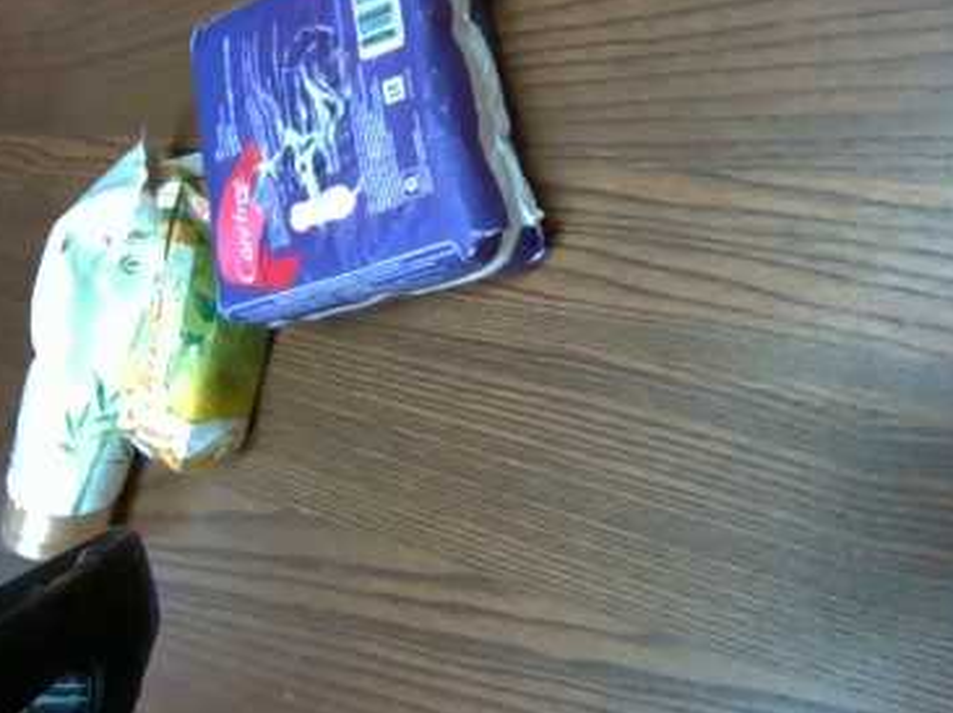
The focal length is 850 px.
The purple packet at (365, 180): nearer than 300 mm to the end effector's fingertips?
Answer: yes
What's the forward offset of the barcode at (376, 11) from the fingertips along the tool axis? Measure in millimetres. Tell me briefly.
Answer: It's 235 mm.
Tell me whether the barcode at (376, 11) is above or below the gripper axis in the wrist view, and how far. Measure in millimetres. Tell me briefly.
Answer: 30 mm up in the tool frame.
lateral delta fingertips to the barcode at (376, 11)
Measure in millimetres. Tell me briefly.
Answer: Approximately 65 mm left.
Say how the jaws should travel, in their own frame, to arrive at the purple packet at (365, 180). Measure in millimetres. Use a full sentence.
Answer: Move the gripper 68 mm left, 24 mm down and 208 mm forward.
